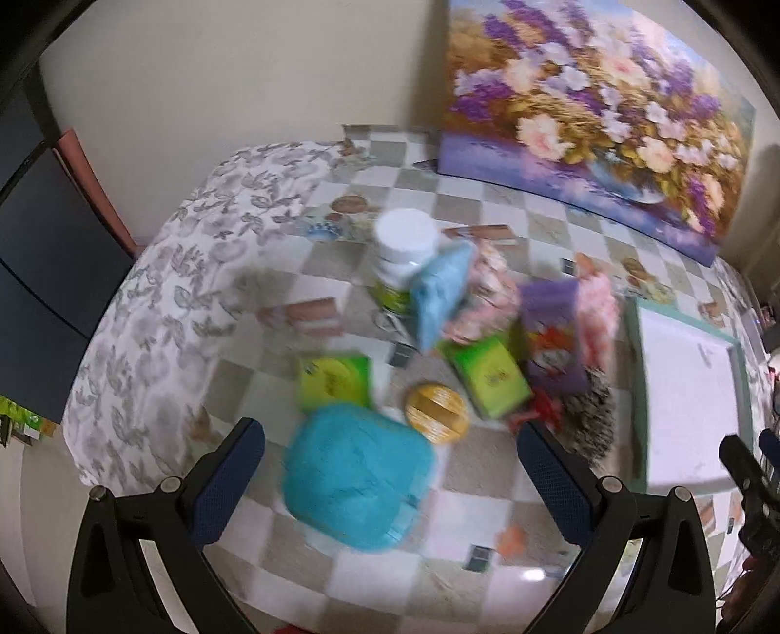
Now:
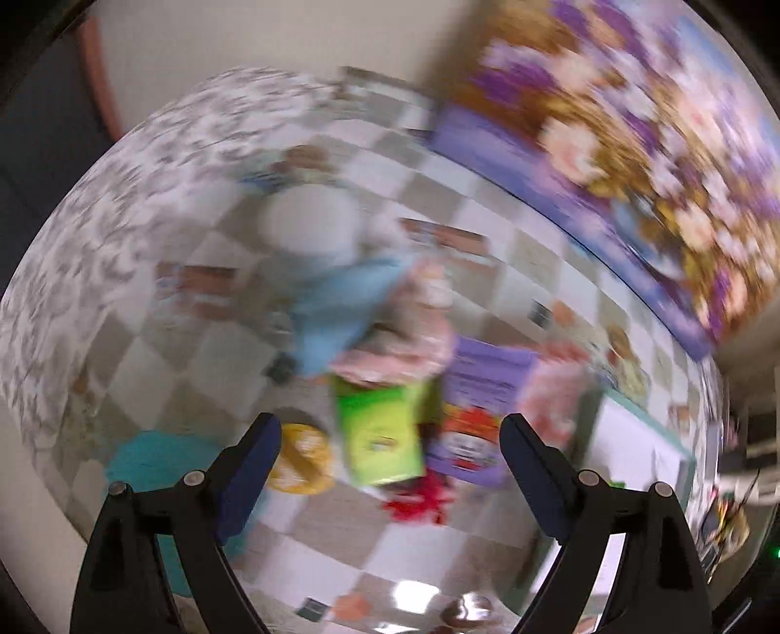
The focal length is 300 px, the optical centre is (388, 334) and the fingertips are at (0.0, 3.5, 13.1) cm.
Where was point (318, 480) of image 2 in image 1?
[459, 425]
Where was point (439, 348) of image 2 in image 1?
[512, 297]
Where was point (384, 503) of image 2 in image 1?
[510, 429]
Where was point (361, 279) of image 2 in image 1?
[449, 260]
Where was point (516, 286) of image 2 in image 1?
[543, 252]
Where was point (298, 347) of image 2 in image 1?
[410, 334]
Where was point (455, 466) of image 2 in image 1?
[550, 379]
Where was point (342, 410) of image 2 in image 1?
[460, 364]
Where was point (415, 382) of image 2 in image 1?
[502, 329]
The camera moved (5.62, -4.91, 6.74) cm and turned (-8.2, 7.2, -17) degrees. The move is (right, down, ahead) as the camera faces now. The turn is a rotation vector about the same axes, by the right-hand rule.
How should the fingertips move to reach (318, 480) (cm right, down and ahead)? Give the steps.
In image 1: (459, 425)
Lens distortion: too large to triangulate
Depth ~ 18.1 cm
Right of the camera ~ -4.7 cm
Down from the camera ~ 9.8 cm
Offset = (right, down, depth) - fingertips = (-4.7, 9.8, 18.1) - (0.0, 3.5, 13.1) = (-4.7, 6.3, 5.0) cm
Is that point where the fingertips would close? no
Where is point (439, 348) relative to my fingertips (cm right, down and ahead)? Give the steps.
In image 1: (512, 297)
Lens distortion: small
Corrected for the turn = (512, 297) rotated by (8.2, -7.2, 17) degrees = (484, 288)
Parallax in y = 288 - 348 = -60 px
Pixels from centre = 288 - 334 = -46 px
Depth = (focal length * move down - pixels from centre * move ahead) / parallax = (300 * (-4.91) - (-46) * 6.74) / (-60) = (-1473 - (-310.04)) / (-60) = -1162.96 / (-60) = 19.4 cm
Right of the camera = (x - centre x) * depth / focal length = (439 - 388) * 19.4 / 300 = 3.3 cm
Down from the camera = (y - centre y) * depth / focal length = (348 - 334) * 19.4 / 300 = 0.9 cm
Offset = (right, down, depth) - fingertips = (3.3, 0.9, 19.4) - (0.0, 3.5, 13.1) = (3.3, -2.6, 6.3) cm
Is that point where the fingertips would close? no
